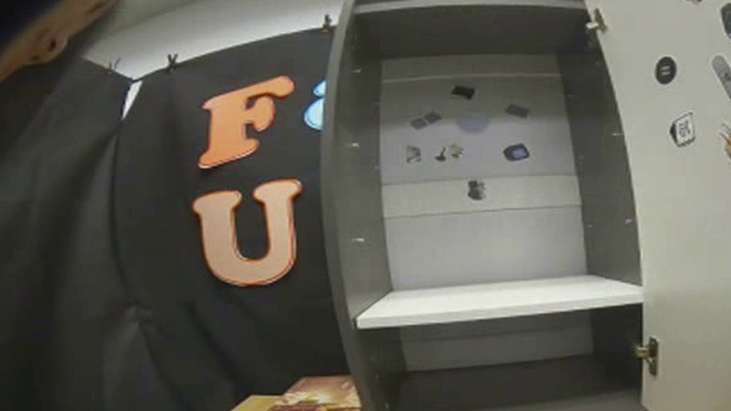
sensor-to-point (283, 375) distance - 953 mm
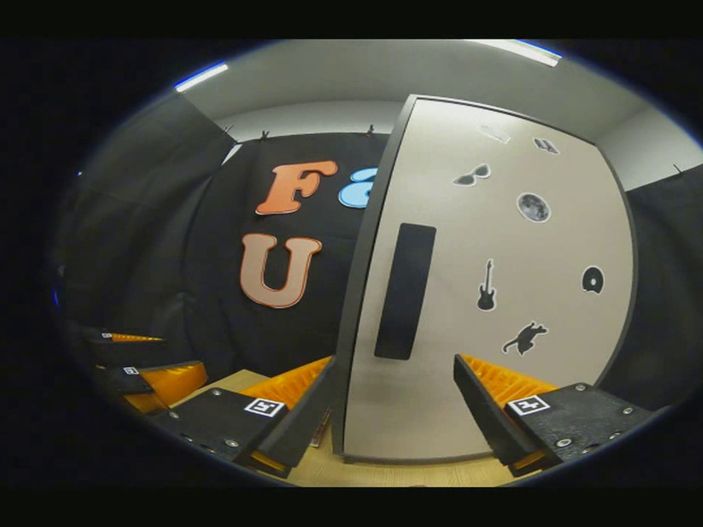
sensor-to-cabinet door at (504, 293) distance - 220 mm
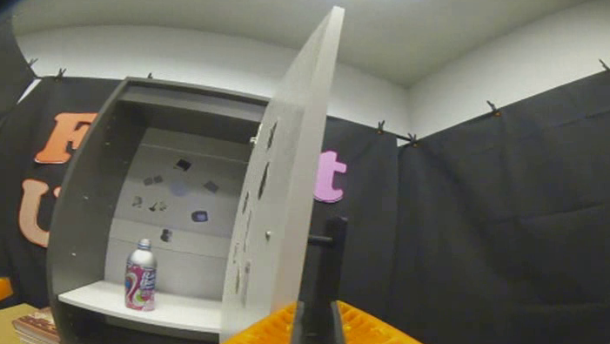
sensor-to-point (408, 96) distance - 2758 mm
